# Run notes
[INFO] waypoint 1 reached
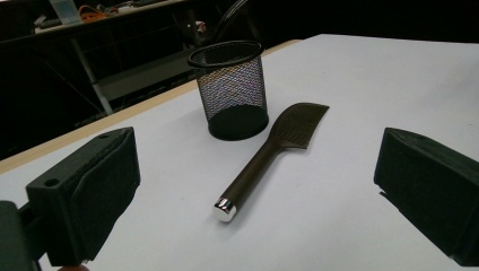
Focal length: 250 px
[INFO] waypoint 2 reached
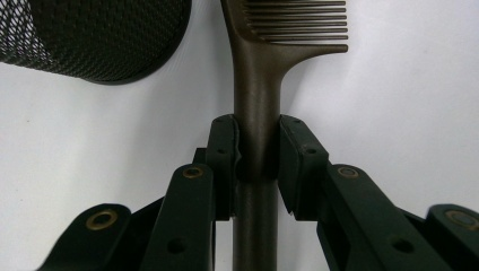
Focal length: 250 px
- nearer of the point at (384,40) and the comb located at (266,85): The comb located at (266,85).
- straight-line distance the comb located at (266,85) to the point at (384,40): 6 centimeters.
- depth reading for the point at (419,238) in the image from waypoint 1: 17 centimeters.
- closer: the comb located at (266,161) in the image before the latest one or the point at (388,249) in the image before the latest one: The point at (388,249) in the image before the latest one.
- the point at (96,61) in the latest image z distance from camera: 9 centimeters.
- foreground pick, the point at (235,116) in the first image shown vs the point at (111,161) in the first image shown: The point at (111,161) in the first image shown.
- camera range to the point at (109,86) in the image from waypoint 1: 155 centimeters.
